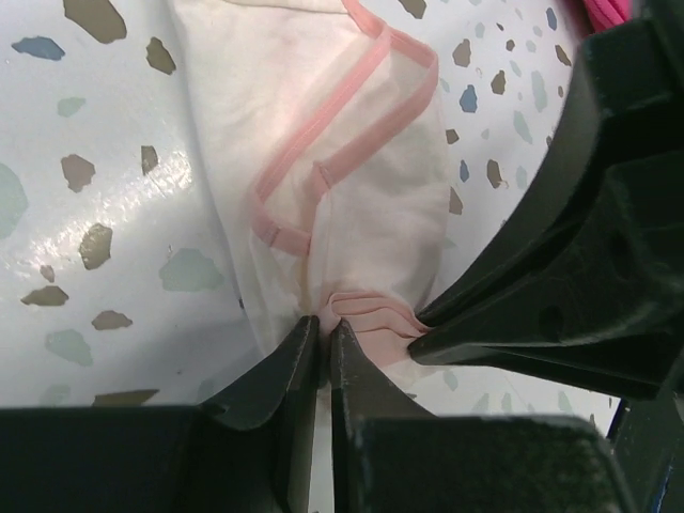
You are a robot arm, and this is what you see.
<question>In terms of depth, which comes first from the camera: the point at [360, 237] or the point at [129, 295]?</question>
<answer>Closer: the point at [129, 295]</answer>
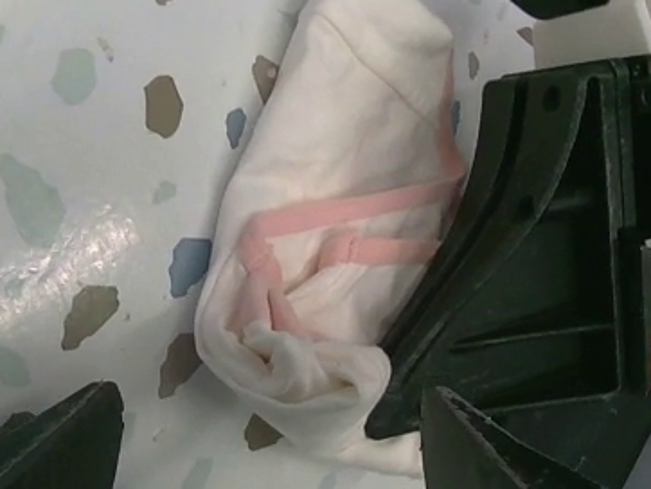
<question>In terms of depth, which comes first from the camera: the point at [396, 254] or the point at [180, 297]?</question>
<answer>Closer: the point at [180, 297]</answer>
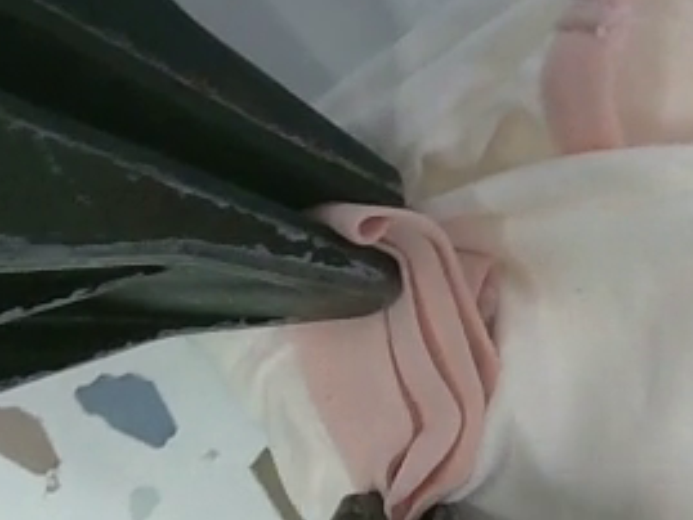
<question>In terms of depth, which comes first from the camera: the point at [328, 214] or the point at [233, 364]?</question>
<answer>Closer: the point at [328, 214]</answer>
